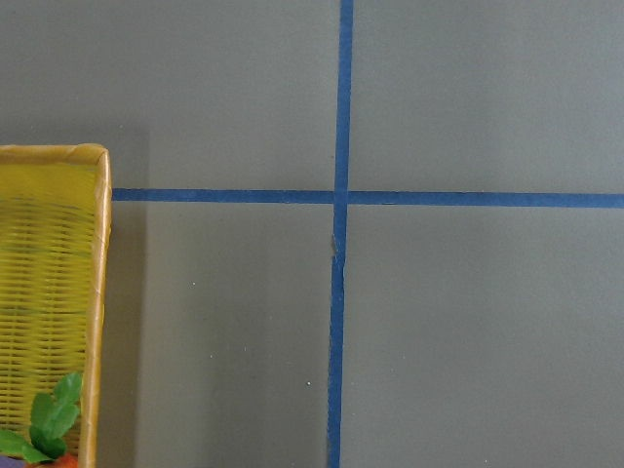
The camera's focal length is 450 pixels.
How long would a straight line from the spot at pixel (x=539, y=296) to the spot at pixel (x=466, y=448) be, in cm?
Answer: Looks like 12.2 cm.
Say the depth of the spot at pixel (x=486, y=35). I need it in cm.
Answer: I'd say 34.2 cm.
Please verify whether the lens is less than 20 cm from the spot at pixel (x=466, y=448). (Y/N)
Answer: N.
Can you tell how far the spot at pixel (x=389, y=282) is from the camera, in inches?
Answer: About 13.3 in from the camera.
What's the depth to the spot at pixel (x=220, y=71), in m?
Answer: I'd say 0.361 m.
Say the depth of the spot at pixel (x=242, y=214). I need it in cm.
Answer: I'd say 35.1 cm.
